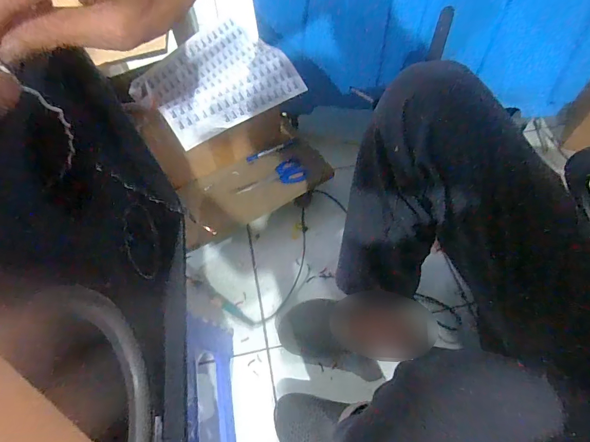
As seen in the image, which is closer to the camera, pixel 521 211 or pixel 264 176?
pixel 521 211

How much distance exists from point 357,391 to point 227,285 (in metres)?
0.32

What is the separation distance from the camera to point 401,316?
0.69 m

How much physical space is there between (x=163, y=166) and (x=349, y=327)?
48.8 centimetres

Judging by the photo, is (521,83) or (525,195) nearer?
(525,195)

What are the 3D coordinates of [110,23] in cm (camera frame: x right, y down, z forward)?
(-9.7, -10.4, 18.7)

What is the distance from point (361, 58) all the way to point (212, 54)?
305 millimetres

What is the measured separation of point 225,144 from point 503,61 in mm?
586

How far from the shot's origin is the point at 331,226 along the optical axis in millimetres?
797

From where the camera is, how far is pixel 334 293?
709 mm

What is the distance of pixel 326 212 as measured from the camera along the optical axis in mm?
804

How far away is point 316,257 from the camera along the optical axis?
0.77 m

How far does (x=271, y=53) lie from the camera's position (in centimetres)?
68.4

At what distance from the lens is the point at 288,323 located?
2.237 feet

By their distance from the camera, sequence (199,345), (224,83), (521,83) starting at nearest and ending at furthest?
(199,345)
(224,83)
(521,83)

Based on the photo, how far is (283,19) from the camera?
667mm

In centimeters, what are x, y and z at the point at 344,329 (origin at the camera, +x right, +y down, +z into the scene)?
(9.5, 20.8, 68.4)

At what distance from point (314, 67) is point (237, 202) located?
0.33 meters

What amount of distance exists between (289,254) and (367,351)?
0.25 metres

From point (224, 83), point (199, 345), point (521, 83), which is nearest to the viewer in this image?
point (199, 345)

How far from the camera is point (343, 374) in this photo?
648mm

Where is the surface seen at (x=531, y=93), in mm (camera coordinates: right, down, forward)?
(506, -273, 761)

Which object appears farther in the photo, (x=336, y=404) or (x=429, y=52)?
(x=429, y=52)
